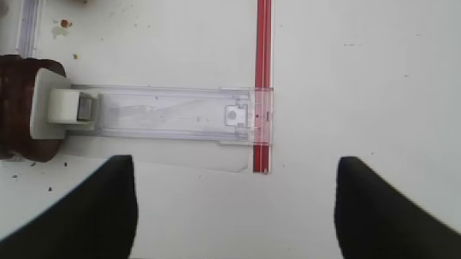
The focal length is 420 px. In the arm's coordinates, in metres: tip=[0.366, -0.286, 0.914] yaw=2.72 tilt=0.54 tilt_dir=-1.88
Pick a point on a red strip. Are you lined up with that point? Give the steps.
Red strip: pixel (262, 154)
Spot straight below the gripper: (249, 161)
Error right in the picture ≈ 0.009 m
Error up in the picture ≈ 0.005 m
Picture right, in the arm's axes = (cos(yaw), sin(yaw)) = (cos(2.72), sin(2.72)) = (-0.912, 0.409)
Picture up, in the arm's axes = (-sin(yaw), cos(yaw)) = (-0.409, -0.912)
Move = error right × picture right + error up × picture up = 0.009 × (-0.912, 0.409) + 0.005 × (-0.409, -0.912) = (-0.010, -0.001) m
Target = tip + move = (0.366, -0.286) + (-0.010, -0.001) = (0.356, -0.287) m
Distance to move = √((-0.010)² + (-0.001)²) = 0.010 m
Lined up (within 0.02 m)? 0.010 < 0.02, so yes
